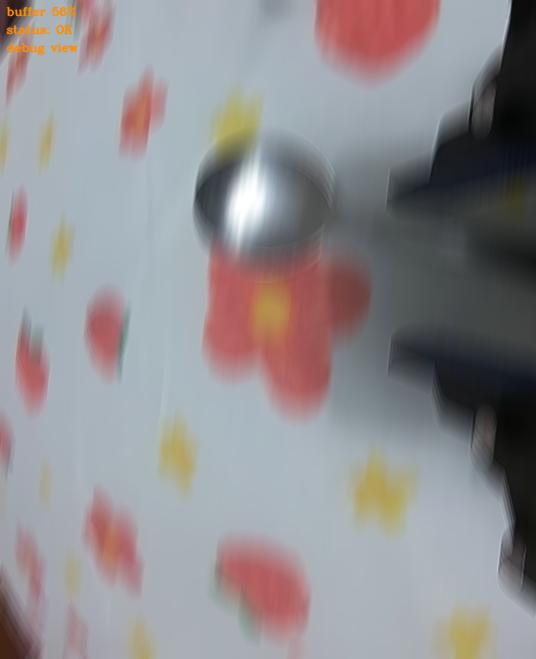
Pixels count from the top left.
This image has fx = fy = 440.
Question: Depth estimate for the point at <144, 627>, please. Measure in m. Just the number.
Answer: 0.226

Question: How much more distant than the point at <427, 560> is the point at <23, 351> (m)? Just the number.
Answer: 0.138

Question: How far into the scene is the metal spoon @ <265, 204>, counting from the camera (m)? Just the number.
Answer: 0.136

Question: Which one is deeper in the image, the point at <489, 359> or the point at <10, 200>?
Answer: point at <10, 200>

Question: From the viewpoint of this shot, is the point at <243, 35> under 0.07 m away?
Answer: No

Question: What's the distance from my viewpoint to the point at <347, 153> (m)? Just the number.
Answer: 0.137

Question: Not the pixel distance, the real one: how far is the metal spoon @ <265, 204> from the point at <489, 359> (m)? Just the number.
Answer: 0.084

